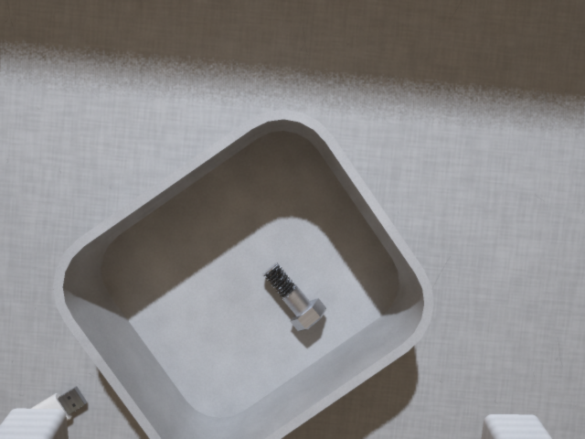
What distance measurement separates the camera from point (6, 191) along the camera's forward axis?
0.346m

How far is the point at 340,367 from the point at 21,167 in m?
0.218

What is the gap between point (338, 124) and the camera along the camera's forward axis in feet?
1.141

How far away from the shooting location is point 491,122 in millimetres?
350

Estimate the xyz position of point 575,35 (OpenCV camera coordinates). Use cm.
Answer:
(16.8, -10.9, 34.7)

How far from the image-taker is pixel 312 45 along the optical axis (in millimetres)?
345

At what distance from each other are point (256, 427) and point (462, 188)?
182mm

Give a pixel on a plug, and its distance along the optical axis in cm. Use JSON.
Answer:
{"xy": [64, 401], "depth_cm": 34.8}

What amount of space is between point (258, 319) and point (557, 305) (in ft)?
0.598

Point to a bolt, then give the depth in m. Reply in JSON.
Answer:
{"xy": [295, 299], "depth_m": 0.335}

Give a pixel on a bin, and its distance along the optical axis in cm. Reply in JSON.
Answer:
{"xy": [213, 302], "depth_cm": 34.9}

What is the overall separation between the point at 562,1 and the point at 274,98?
0.180 meters

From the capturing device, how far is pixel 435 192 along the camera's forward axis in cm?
35.1

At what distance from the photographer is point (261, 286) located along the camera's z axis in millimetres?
350

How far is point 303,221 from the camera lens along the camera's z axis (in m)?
0.348

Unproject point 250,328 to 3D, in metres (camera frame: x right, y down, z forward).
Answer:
(-0.025, 0.066, 0.351)

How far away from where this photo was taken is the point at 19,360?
13.87 inches
